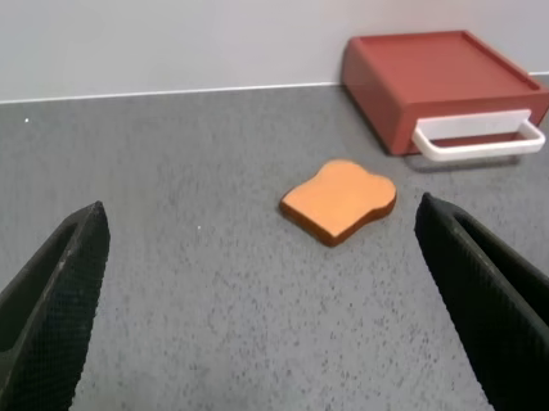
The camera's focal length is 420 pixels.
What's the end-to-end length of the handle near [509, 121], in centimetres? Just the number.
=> 15.6
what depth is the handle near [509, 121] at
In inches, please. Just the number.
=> 20.5
